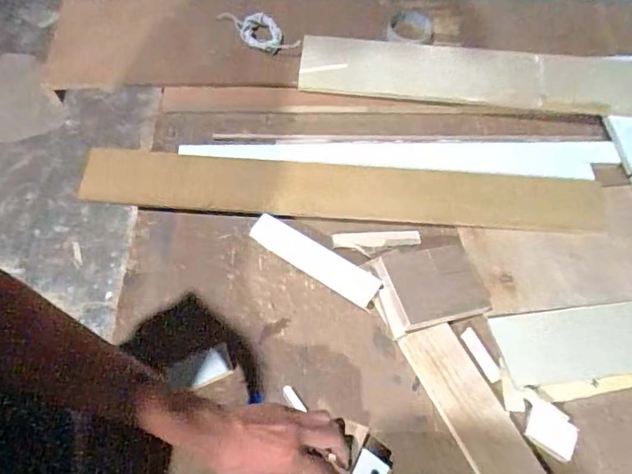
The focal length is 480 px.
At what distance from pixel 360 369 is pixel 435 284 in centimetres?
14.9

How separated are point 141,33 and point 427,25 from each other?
0.51m

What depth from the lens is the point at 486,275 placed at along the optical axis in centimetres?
68.2

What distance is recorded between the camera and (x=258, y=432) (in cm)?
48.4

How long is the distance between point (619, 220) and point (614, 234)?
2.7cm

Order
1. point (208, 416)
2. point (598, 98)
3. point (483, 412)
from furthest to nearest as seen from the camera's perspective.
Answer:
point (598, 98)
point (483, 412)
point (208, 416)

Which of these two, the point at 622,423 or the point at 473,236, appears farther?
the point at 473,236

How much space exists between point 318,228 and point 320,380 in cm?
22.3

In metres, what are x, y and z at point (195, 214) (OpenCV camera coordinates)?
(-0.182, -0.034, 0.721)

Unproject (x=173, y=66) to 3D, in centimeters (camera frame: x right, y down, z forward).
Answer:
(-24.7, -29.5, 82.7)

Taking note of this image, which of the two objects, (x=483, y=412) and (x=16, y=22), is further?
(x=16, y=22)

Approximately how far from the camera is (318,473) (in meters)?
0.49

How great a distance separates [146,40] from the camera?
32.92 inches

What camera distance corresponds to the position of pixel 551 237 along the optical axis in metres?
0.71

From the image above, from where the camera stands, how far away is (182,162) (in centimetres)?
73.8

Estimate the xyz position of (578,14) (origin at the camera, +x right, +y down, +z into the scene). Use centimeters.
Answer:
(47.7, -40.5, 87.3)

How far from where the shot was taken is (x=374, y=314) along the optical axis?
653 mm

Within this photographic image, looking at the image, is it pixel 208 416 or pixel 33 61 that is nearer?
pixel 208 416

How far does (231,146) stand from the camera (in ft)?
2.51

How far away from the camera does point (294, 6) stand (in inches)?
36.16

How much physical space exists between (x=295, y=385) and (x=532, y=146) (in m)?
0.54

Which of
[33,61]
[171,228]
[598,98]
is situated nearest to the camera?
[171,228]

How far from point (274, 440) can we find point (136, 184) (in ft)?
1.43
